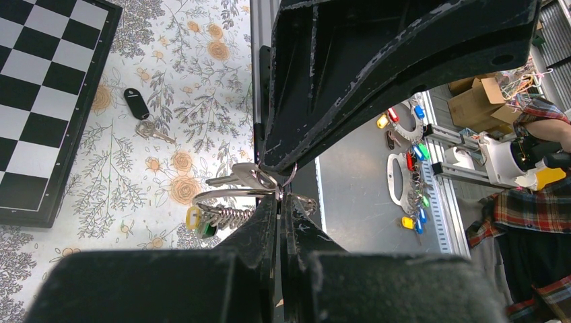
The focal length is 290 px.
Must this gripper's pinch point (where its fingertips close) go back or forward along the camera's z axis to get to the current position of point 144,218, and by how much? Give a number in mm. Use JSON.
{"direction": "forward", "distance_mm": 214}

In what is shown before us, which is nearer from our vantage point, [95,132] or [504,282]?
[95,132]

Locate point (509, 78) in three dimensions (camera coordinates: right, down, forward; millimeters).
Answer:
(2045, -793, 2630)

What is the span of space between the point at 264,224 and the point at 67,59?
1.300ft

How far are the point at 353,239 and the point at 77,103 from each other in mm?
471

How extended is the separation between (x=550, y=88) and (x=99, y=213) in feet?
14.189

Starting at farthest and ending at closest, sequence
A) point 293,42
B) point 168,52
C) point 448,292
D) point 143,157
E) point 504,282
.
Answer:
1. point 504,282
2. point 168,52
3. point 143,157
4. point 293,42
5. point 448,292

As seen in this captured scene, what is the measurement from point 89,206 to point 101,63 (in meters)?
0.186

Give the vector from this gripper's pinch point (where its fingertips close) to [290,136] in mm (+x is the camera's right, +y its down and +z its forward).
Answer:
(4, -32, -12)

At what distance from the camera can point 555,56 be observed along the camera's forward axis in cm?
320.9

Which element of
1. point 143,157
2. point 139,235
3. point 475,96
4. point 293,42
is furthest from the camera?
point 475,96

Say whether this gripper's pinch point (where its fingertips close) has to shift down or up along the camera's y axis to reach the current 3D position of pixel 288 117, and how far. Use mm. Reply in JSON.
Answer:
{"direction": "up", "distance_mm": 42}

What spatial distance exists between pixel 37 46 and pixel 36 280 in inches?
10.56

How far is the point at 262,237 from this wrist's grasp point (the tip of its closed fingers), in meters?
0.061

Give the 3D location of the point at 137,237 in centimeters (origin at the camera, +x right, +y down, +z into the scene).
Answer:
(-18.4, 9.0, 35.3)

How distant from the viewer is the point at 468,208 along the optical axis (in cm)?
111.5

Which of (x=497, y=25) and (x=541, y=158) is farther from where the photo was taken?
(x=541, y=158)

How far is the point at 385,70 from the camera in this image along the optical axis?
0.114 metres

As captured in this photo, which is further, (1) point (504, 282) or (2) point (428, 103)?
(1) point (504, 282)

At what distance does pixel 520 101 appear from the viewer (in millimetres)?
2586

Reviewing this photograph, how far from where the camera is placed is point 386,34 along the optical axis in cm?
11.8

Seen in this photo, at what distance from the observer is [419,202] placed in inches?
26.34

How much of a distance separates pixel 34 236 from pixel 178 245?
0.149 metres

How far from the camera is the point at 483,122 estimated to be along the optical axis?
269.4 centimetres

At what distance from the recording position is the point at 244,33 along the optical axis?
1.826ft

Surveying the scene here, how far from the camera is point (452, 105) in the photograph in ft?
9.206

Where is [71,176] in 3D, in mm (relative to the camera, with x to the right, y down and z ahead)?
(-254, 14, 337)
